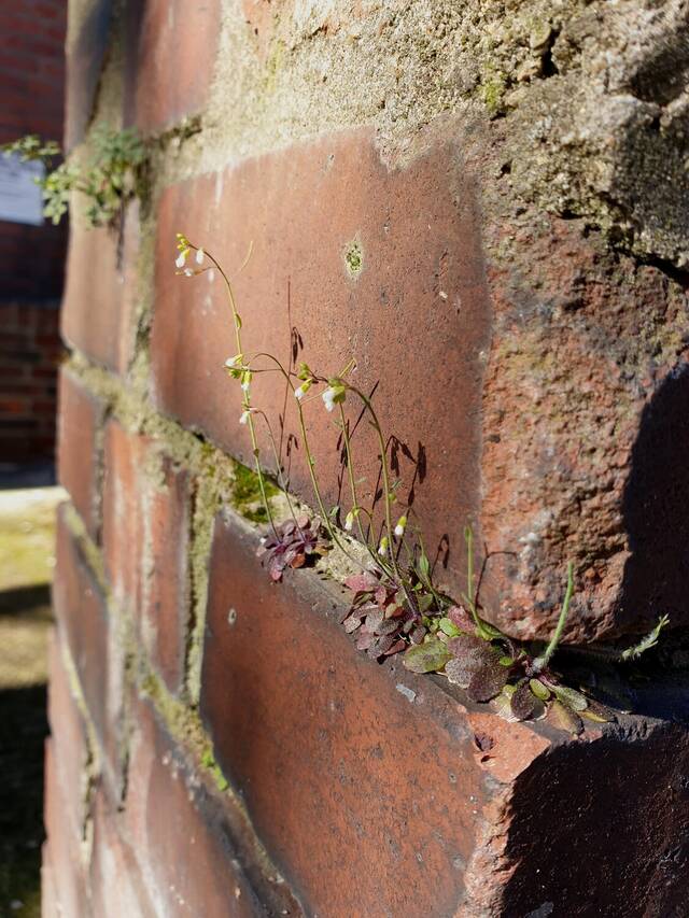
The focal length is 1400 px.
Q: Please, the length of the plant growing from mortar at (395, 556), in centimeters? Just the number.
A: 10.9
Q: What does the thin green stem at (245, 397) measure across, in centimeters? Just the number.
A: 0.1
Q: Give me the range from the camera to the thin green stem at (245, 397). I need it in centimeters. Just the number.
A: 29.9
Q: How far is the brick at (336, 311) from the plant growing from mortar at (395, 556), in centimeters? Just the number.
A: 4.8
